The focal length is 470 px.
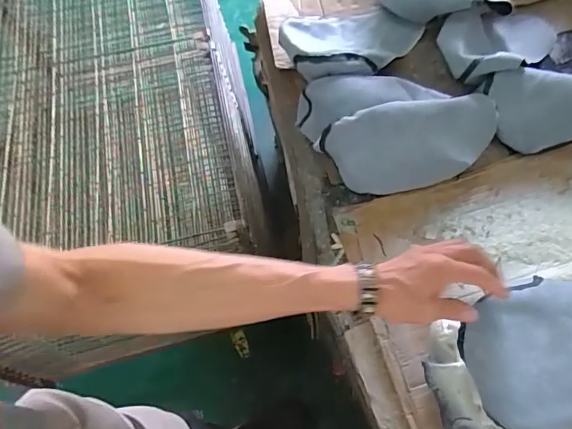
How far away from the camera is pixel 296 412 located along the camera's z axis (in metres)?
1.348

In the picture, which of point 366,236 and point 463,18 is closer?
point 366,236

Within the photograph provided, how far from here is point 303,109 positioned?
34.63 inches

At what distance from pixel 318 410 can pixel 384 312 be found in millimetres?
1031

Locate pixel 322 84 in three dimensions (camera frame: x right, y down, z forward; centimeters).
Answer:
(7.0, -22.4, 85.2)

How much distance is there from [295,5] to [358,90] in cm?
35.6

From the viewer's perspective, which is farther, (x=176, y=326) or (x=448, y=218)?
(x=448, y=218)

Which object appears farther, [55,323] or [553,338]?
[553,338]

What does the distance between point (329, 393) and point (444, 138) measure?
3.030 feet

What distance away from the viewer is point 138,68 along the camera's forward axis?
1.470 metres

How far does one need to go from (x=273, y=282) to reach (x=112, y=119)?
108.4 centimetres

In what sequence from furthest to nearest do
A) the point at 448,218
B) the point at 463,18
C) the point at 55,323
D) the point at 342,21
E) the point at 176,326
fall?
the point at 342,21, the point at 463,18, the point at 448,218, the point at 176,326, the point at 55,323

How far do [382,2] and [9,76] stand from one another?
3.465ft

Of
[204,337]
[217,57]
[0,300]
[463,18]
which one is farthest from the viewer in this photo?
[204,337]

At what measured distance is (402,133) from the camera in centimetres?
73.2

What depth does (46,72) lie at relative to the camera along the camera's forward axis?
1465mm

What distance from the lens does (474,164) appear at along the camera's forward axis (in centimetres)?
77.0

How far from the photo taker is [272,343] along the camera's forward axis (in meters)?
1.462

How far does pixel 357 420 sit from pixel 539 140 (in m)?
0.943

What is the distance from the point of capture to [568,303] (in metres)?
0.493

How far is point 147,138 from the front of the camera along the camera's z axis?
4.354ft

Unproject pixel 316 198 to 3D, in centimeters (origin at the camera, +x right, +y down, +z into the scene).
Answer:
(5.9, -2.6, 84.7)

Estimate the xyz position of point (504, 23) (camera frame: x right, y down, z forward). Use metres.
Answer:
(0.441, -0.381, 0.925)
